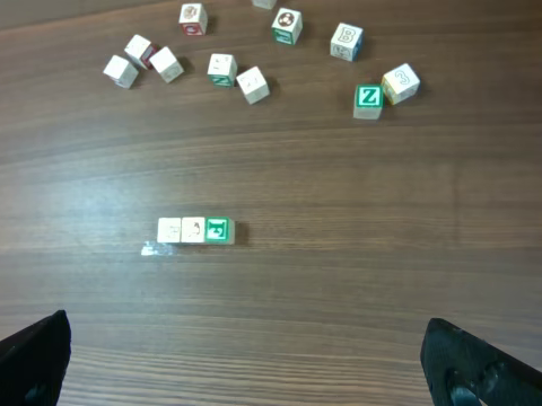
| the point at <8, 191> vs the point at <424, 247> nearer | the point at <424, 247> |
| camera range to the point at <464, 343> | 8.1cm |
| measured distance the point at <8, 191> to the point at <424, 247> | 57.7cm |
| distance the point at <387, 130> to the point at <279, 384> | 32.5cm |
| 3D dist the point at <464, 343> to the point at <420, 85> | 44.7cm |
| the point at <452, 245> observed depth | 42.0cm |
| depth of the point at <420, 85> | 46.6cm |
